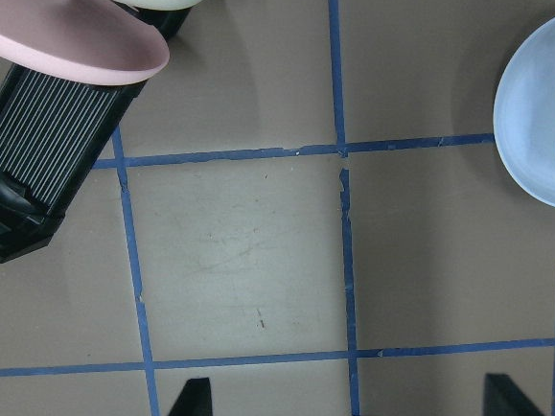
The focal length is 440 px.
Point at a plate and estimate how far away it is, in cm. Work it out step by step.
Location: (529, 103)
Edge pixels: (553, 18), (553, 205)
Size in the image = 205 - 18 = 187 px
True size ≈ 18.3 cm
Distance from the camera = focal length * true size / size in the image = 440 * 18.3 / 187 = 43.1 cm
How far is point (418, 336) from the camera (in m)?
0.519
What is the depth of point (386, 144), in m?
0.476
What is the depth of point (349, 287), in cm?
50.8
